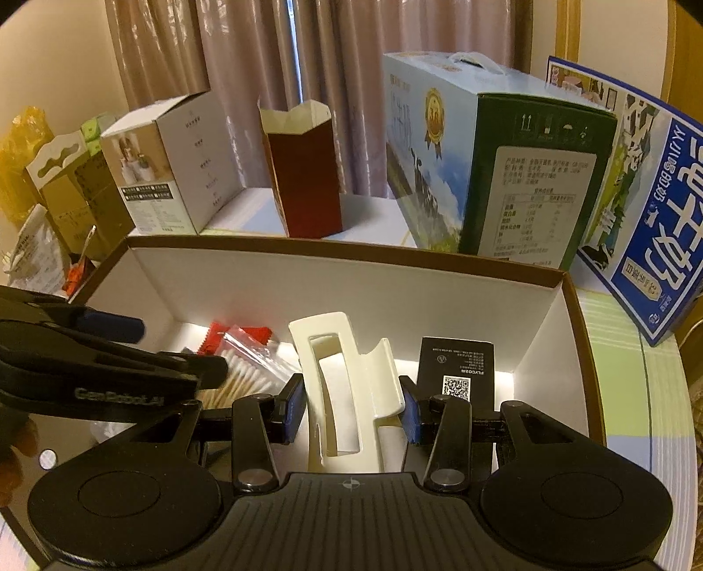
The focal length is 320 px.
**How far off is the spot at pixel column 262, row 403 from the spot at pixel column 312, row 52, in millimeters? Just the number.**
1232

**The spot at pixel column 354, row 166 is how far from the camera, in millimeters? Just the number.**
1292

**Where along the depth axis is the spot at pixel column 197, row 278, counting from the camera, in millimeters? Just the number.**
248

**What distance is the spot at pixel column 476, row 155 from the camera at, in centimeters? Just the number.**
17.7

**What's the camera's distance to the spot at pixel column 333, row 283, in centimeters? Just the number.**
21.5

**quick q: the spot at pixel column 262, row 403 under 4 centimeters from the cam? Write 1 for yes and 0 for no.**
0

